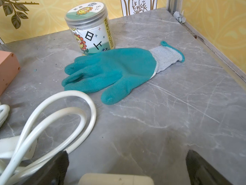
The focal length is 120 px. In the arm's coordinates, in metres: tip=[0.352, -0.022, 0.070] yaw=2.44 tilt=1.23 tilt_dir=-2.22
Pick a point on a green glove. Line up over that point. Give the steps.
Green glove: pixel (115, 70)
Where the gripper would land: (132, 175)
Gap right in the image ≈ -0.021 m
Gap up in the image ≈ 0.146 m
Image right, in the arm's axes = (cos(yaw), sin(yaw)) = (cos(2.44), sin(2.44)) = (-0.764, 0.645)
Image up, in the arm's axes = (-sin(yaw), cos(yaw)) = (-0.645, -0.764)
Move = gap right * image right + gap up * image up = -0.021 * (-0.764, 0.645) + 0.146 * (-0.645, -0.764) = (-0.078, -0.125) m
Goal = tip + move = (0.352, -0.022) + (-0.078, -0.125) = (0.274, -0.147) m
Distance to move = sqrt((-0.078)^2 + (-0.125)^2) = 0.147 m
Lined up to begin with (within 0.02 m)? 0.147 >= 0.02, so no
